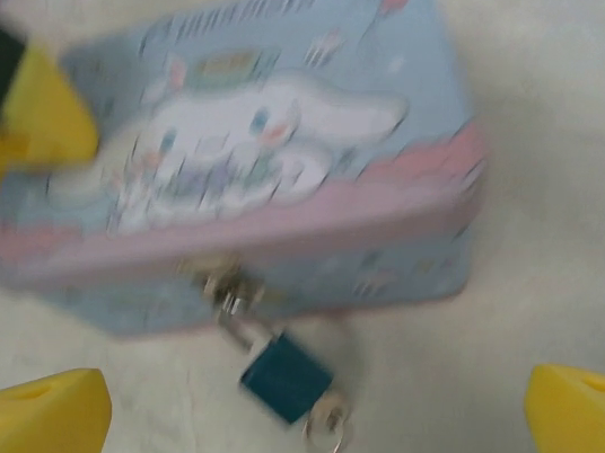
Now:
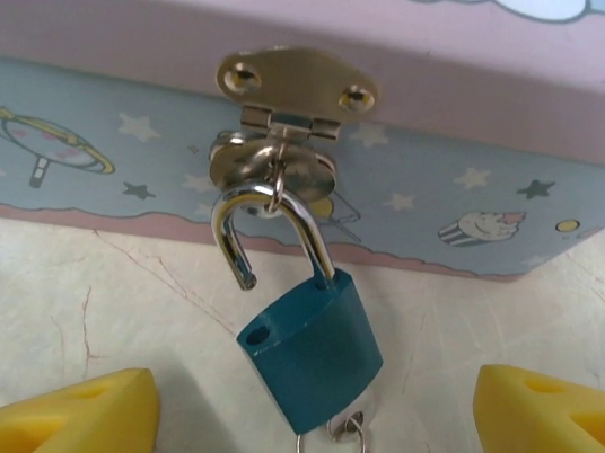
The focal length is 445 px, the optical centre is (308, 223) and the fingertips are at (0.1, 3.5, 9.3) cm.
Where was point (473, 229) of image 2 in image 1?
[371, 281]
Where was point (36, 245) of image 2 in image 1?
[161, 347]
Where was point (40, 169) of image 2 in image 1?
[145, 313]
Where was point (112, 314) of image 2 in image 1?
[202, 376]
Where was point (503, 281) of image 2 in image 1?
[444, 300]
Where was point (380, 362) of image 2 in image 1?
[330, 378]
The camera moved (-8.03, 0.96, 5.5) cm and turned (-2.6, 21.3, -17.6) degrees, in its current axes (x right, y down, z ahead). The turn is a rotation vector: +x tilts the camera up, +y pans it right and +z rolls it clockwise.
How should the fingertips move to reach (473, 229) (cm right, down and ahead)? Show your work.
Same point in image 1: (371, 281)
Lens distortion: small
Corrected for the turn = (371, 281) rotated by (2.6, -21.3, 17.6) degrees = (188, 253)
Parallax in x = 188 − 473 = -285 px
Pixels from centre = 188 − 308 = -120 px
Depth = (focal length × move right − pixels from centre × move ahead) / parallax = (445 × (-8.03) − (-120) × 5.5) / (-285) = (-3573.35 − (-660)) / (-285) = -2913.35 / (-285) = 10.2 cm
Right of the camera = (x − centre x) × depth / focal length = (473 − 308) × 10.2 / 445 = 3.8 cm
Down from the camera = (y − centre y) × depth / focal length = (229 − 223) × 10.2 / 445 = 0.1 cm
From the fingertips = (right, down, depth) − fingertips = (3.8, 0.1, 10.2) − (0.1, 3.5, 9.3) = (3.7, -3.4, 0.9) cm
Between the fingers? no
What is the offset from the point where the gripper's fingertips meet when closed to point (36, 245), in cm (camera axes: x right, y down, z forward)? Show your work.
Same point in image 1: (161, 347)
Lens distortion: small
Corrected for the turn = (161, 347) rotated by (2.6, -21.3, 17.6) degrees = (-93, 262)
Parallax in x = -93 − 36 = -129 px
Pixels from centre = -93 − 308 = -401 px
Depth = (focal length × move right − pixels from centre × move ahead) / parallax = (445 × (-8.03) − (-401) × 5.5) / (-129) = (-3573.35 − (-2205.5)) / (-129) = -1367.85 / (-129) = 10.6 cm
Right of the camera = (x − centre x) × depth / focal length = (36 − 308) × 10.6 / 445 = -6.5 cm
Down from the camera = (y − centre y) × depth / focal length = (245 − 223) × 10.6 / 445 = 0.5 cm
From the fingertips = (right, down, depth) − fingertips = (-6.5, 0.5, 10.6) − (0.1, 3.5, 9.3) = (-6.6, -3.0, 1.3) cm
Between the fingers? no
